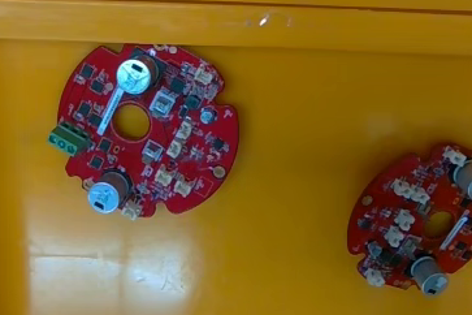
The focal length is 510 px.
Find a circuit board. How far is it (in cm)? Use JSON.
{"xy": [189, 146], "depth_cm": 25.4}
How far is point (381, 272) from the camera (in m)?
0.284
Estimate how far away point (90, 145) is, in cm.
25.9
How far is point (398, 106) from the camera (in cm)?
26.6
